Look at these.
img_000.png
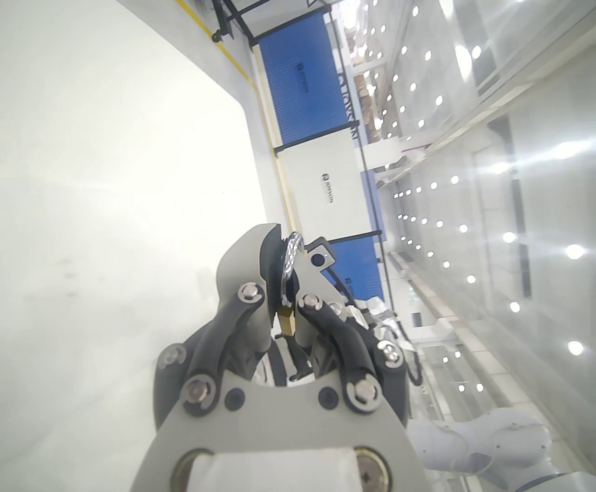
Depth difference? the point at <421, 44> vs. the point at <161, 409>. ~13.3 ft.
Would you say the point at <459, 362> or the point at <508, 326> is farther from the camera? The point at <459, 362>.
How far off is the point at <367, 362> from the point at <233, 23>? ~12.0 ft.
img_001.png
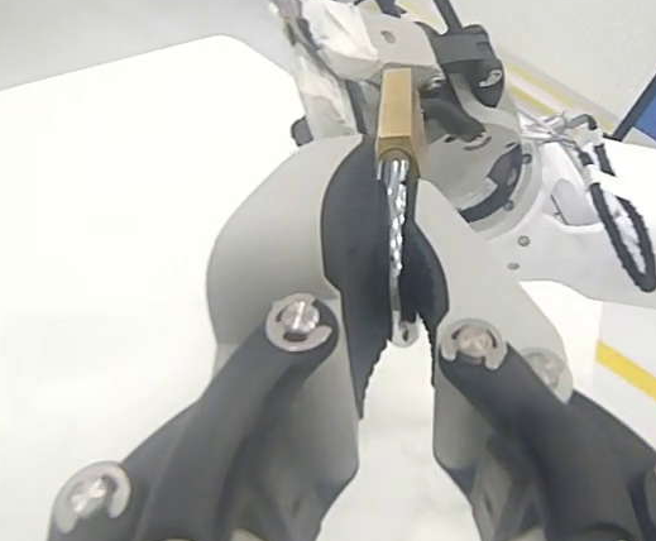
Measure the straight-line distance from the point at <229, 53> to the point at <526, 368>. ~2.4 ft.
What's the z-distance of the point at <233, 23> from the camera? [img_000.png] ~8.1 ft.
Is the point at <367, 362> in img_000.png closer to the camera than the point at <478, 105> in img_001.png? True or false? True.
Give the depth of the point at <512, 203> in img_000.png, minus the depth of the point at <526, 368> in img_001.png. 11.0 ft.
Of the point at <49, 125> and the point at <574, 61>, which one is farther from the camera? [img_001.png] The point at <574, 61>.
